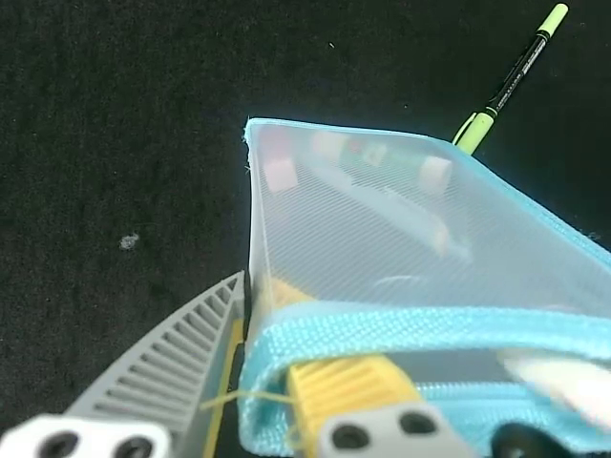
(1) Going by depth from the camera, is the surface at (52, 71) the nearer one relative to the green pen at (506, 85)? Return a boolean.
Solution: true
